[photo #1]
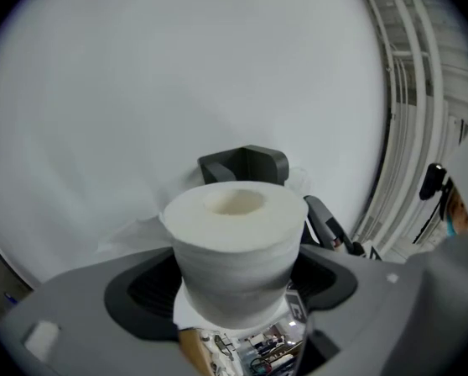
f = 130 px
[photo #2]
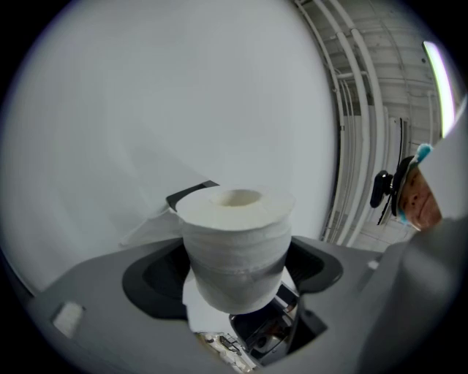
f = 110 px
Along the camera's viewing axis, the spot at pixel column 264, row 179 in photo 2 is 13 inches out.
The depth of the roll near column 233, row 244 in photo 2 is 2 inches.
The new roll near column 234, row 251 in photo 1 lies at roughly 2 inches from the camera.
